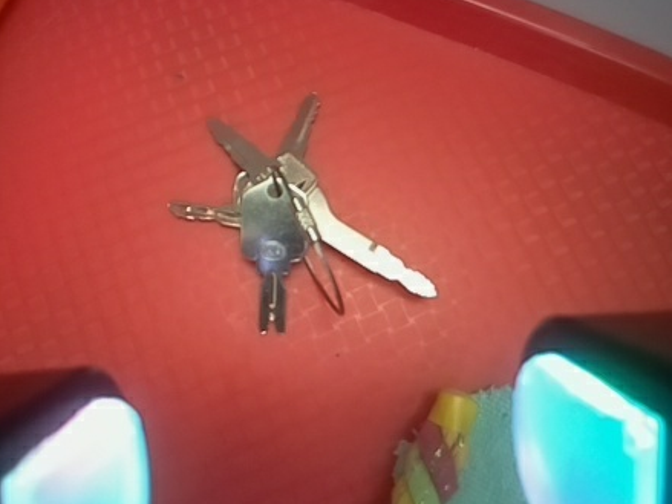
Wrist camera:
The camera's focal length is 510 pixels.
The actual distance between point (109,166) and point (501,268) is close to 14.6 cm.
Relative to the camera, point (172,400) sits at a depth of 16.5 cm.
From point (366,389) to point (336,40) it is 13.1 cm.
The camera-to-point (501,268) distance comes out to 17.8 cm.
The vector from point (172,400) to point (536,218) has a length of 14.1 cm.
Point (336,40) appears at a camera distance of 19.4 cm.
